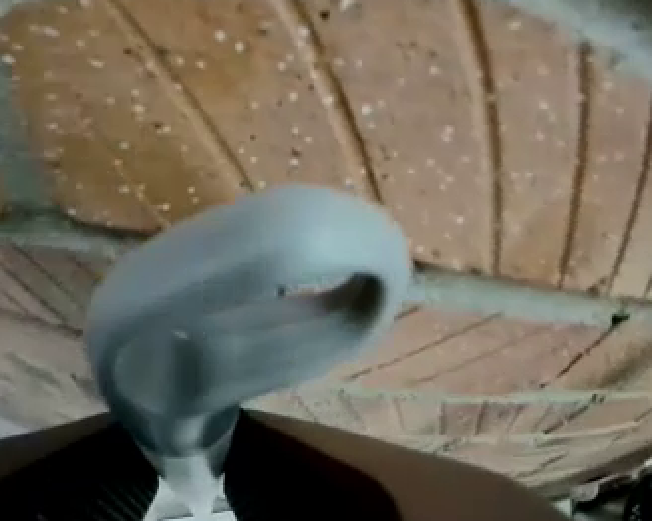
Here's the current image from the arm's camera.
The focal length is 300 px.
Which sits closer to the camera, pixel (82, 368) or the brick wall near (402, 96), in this frame?

brick wall near (402, 96)

Any idea how far the brick wall near (402, 96) is from pixel (6, 193) in inches? Number only.

3.4

At what distance from the camera does pixel (6, 193) appear in inches? Number only.

1.7

Okay, how far behind pixel (378, 110) does pixel (436, 348) sit in inches? Number only.

2.0

